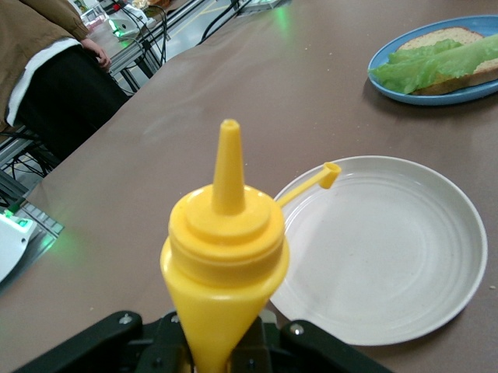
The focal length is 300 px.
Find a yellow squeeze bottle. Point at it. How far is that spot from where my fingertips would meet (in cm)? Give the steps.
Where the fingertips would meet: at (231, 297), depth ≈ 16.4 cm
Yellow squeeze bottle: at (226, 256), depth ≈ 8.9 cm
Forward = object depth - fingertip depth = 8.9 - 16.4 = -7.5 cm
Right of the fingertips ≈ 0.3 cm
Down from the fingertips ≈ -3.9 cm
Total distance = sqrt(forward^2 + right^2 + down^2) = sqrt((-7.5)^2 + 0.3^2 + (-3.9)^2) = 8.5 cm
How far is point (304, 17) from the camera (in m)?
0.773
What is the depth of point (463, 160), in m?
0.315
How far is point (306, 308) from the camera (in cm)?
26.2
